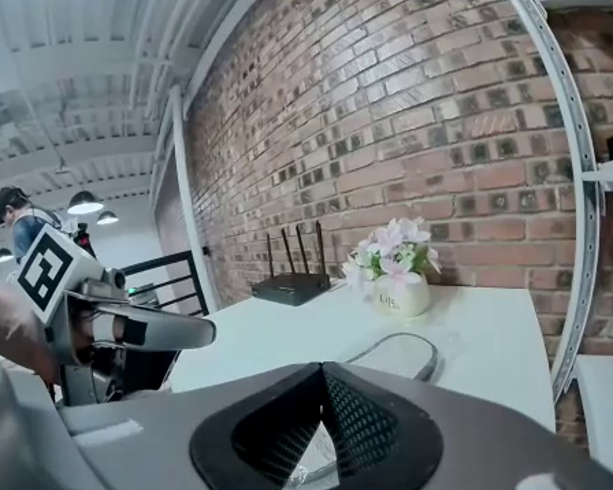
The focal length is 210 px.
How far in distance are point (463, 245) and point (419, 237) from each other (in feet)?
0.639

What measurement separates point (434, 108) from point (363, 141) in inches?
8.87

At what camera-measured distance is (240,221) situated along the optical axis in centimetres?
127.7

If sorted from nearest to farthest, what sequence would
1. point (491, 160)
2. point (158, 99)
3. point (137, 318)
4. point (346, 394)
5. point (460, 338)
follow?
point (346, 394) → point (137, 318) → point (460, 338) → point (491, 160) → point (158, 99)

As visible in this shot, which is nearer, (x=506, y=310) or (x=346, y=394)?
(x=346, y=394)

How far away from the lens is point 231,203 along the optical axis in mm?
1320

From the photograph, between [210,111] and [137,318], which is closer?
[137,318]

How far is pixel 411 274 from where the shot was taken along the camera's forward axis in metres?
0.312

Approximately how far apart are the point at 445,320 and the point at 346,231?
0.435 meters

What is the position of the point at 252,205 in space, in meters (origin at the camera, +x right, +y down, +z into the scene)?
(-0.301, -0.218, 1.130)

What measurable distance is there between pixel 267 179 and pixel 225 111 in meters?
0.696

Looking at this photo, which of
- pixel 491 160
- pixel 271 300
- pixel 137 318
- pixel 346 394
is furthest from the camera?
pixel 271 300

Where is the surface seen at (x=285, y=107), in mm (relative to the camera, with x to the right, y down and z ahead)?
(-96, -588, 800)

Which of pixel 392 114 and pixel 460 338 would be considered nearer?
pixel 460 338

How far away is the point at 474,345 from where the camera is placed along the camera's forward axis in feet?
0.781

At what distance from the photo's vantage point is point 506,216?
346 millimetres

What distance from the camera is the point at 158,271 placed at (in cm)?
185.5

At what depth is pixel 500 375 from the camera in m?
0.167

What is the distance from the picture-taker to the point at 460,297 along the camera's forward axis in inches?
15.52

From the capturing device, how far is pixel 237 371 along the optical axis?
1.039ft

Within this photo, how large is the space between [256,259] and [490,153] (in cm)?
116.6

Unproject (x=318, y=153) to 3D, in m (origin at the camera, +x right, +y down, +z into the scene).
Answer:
(0.040, -0.334, 0.725)

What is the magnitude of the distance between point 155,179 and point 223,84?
315.3cm
